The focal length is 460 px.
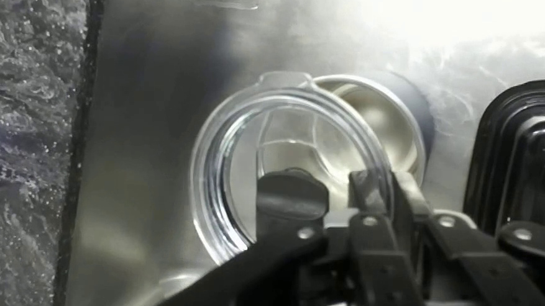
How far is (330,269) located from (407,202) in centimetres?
3.8

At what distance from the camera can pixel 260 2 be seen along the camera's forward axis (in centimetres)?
33.8

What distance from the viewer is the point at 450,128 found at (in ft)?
1.005

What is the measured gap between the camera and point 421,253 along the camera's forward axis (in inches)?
5.11

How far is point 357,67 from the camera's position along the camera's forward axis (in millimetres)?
323

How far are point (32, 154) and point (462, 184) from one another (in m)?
0.272

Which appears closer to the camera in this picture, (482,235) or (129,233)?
(482,235)

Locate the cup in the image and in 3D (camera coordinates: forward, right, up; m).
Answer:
(387,118), at (0.310, 0.080, 0.024)

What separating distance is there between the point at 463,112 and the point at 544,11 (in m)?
0.078

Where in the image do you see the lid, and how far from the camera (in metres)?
(207, 171), 0.214 metres

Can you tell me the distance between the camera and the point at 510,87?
28.6cm

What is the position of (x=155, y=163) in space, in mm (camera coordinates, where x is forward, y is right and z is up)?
(338, -84, -8)

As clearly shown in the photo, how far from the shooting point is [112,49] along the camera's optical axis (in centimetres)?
25.6

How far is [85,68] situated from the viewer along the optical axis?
24.3 cm

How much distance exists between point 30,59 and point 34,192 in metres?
0.076

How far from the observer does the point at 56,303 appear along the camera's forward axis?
11.56 inches

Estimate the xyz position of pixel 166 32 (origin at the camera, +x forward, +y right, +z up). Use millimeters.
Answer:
(295, -67, 77)

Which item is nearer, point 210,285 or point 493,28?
point 210,285
